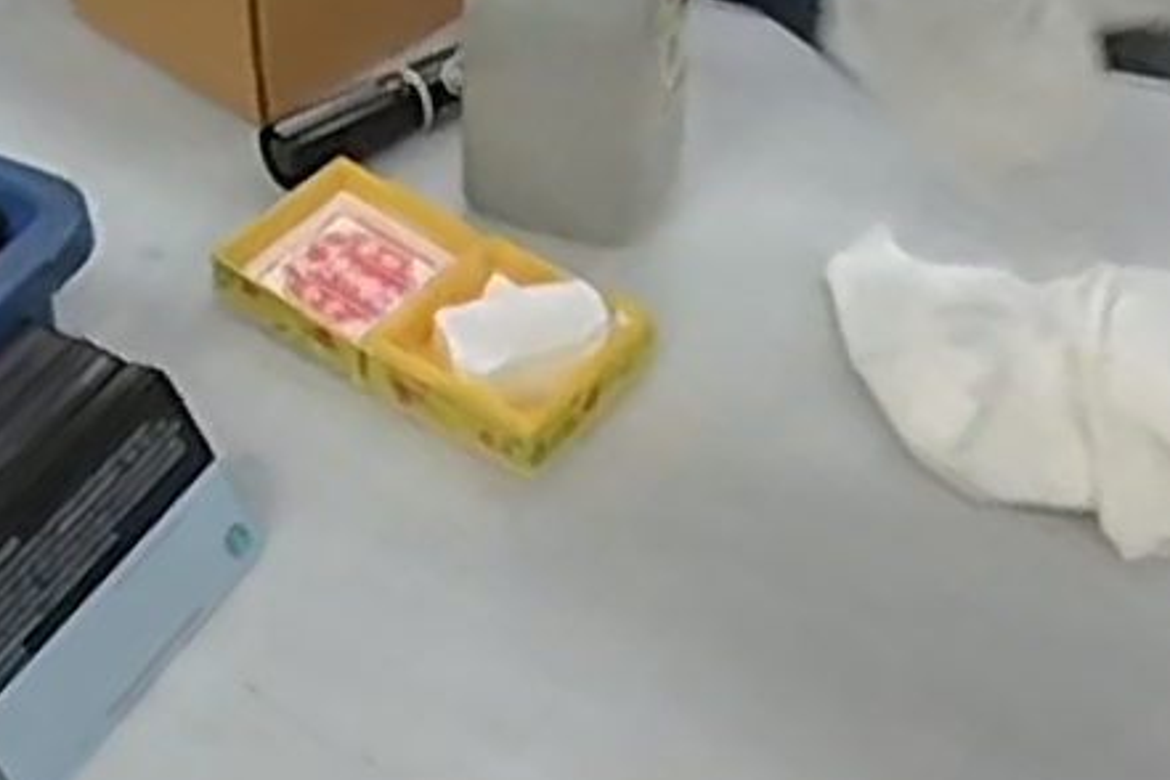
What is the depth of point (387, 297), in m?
0.47
